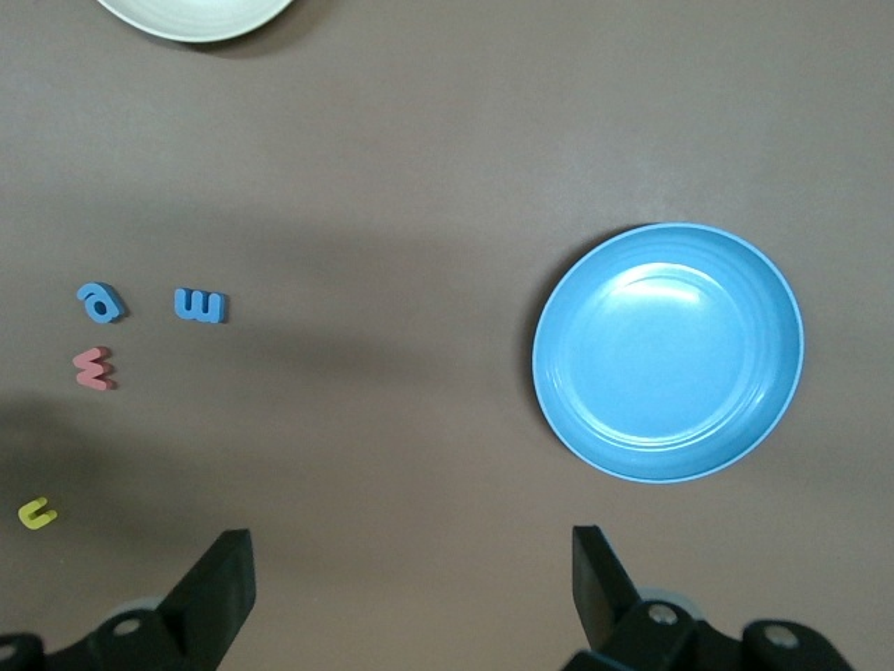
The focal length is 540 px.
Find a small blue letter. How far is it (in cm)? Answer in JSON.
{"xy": [104, 306], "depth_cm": 43.0}
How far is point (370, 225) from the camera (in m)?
0.410
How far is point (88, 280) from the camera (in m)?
0.427
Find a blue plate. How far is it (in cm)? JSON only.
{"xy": [668, 341], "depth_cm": 41.2}
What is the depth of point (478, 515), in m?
0.456
